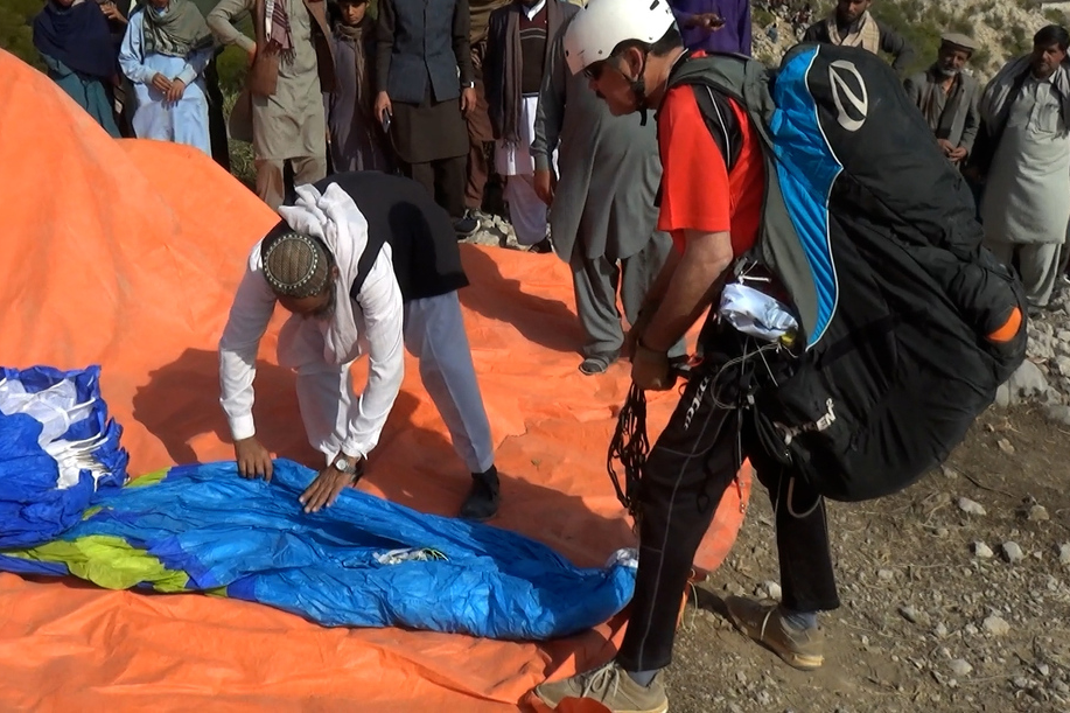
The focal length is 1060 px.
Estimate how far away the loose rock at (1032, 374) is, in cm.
446.9
